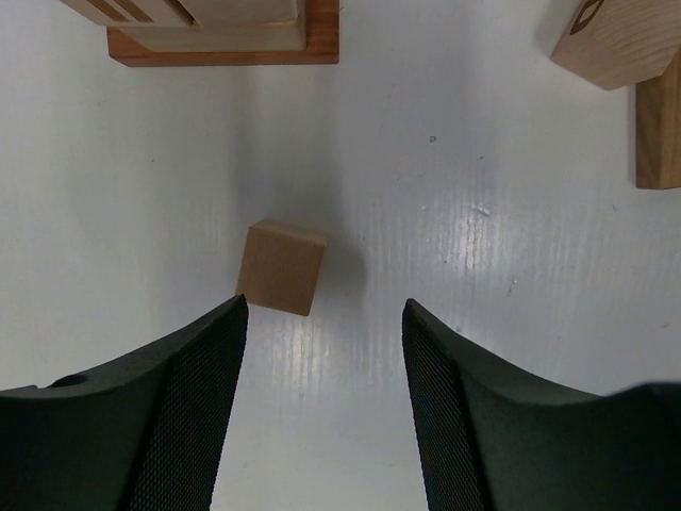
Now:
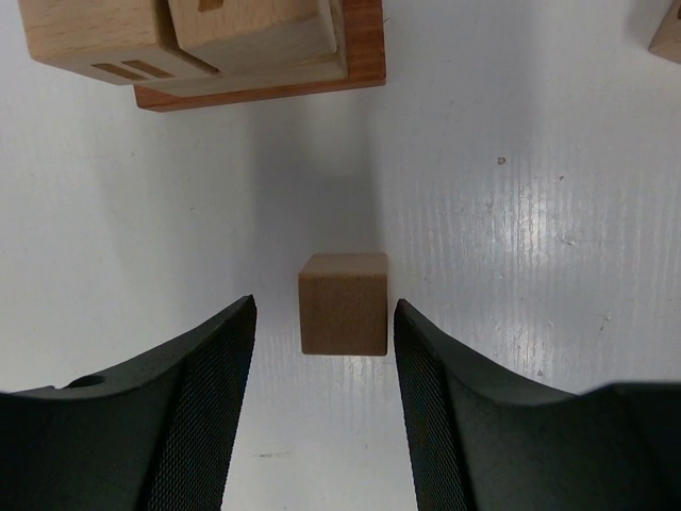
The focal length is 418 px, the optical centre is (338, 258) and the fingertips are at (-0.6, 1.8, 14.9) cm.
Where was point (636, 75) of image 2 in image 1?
[541, 77]
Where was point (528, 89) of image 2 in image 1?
[457, 80]
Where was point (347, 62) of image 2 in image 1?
[306, 35]
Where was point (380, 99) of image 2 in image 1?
[332, 77]
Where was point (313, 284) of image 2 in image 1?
[259, 240]
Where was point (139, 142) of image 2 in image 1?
[106, 93]
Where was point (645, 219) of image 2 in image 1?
[546, 198]
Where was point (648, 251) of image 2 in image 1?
[547, 225]
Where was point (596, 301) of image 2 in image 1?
[506, 267]
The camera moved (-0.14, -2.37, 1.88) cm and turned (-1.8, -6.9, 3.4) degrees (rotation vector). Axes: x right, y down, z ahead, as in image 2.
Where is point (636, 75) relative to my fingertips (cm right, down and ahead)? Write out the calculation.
Match in image 1: (541, 77)
Lens distortion: small
With the camera's turn undone = (541, 77) rotated by (1.8, 6.9, -3.4) degrees = (598, 34)
Disparity in y = 34 - 75 = -41 px
Pixels from centre = 34 - 258 = -224 px
Depth = (focal length · move down - pixels from centre · move ahead) / disparity = (418 · (-2.37) - (-224) · 1.88) / (-41) = (-990.66 - (-421.12)) / (-41) = -569.54 / (-41) = 13.9 cm
Right of the camera ≈ 10.1 cm
Down from the camera ≈ -6.2 cm
Offset = (right, down, depth) - fingertips = (10.1, -6.2, 13.9) - (-0.6, 1.8, 14.9) = (10.7, -8.0, -1.0) cm
If I closed now, would that point be between the fingertips? no
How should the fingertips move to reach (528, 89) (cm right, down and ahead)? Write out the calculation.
Match in image 1: (457, 80)
Lens distortion: small
With the camera's turn undone = (457, 80) rotated by (1.8, 6.9, -3.4) degrees = (504, 48)
Disparity in y = 48 - 89 = -41 px
Pixels from centre = 48 - 258 = -210 px
Depth = (focal length · move down - pixels from centre · move ahead) / disparity = (418 · (-2.37) - (-210) · 1.88) / (-41) = (-990.66 - (-394.8)) / (-41) = -595.86 / (-41) = 14.5 cm
Right of the camera = (x - centre x) · depth / focal length = (528 - 338) · 14.5 / 418 = 6.6 cm
Down from the camera = (y - centre y) · depth / focal length = (89 - 258) · 14.5 / 418 = -5.9 cm
Offset = (right, down, depth) - fingertips = (6.6, -5.9, 14.5) - (-0.6, 1.8, 14.9) = (7.2, -7.7, -0.4) cm
If I closed now, would that point be between the fingertips? no
